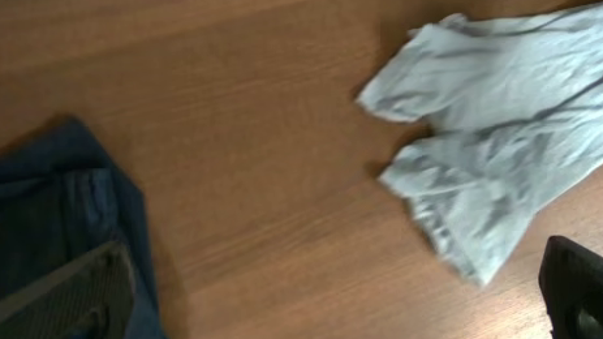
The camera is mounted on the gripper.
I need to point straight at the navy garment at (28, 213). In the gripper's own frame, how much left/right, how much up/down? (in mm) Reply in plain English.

Aligning the claw with the navy garment at (28, 213) in the gripper's own frame takes 284mm to the left and 179mm down.

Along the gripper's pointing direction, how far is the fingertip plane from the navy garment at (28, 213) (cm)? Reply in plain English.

Along where the gripper points, the separation between its tips and the navy garment at (28, 213) is 23.0cm.

